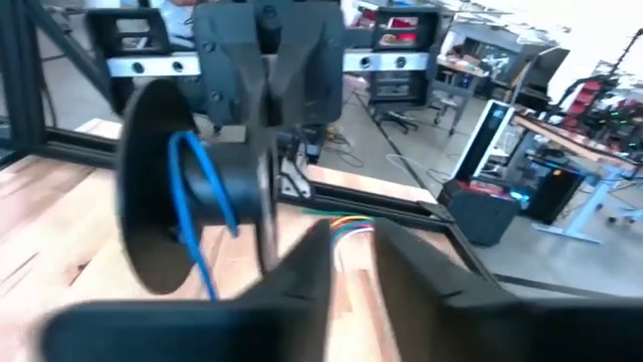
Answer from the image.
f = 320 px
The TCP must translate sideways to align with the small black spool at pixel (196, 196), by 50 millimetres to the left.
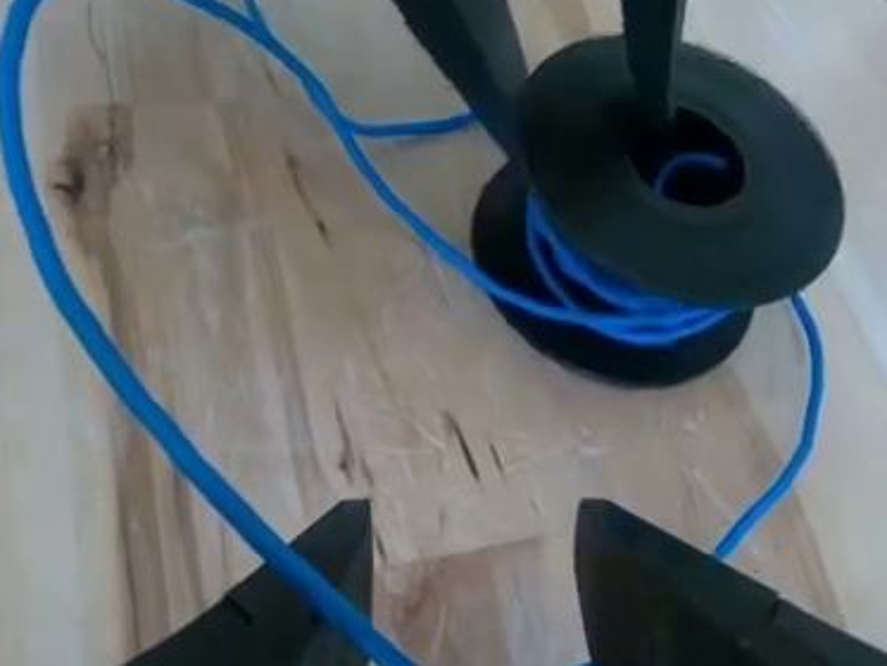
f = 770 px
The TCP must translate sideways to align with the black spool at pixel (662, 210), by 32 millimetres to the right.
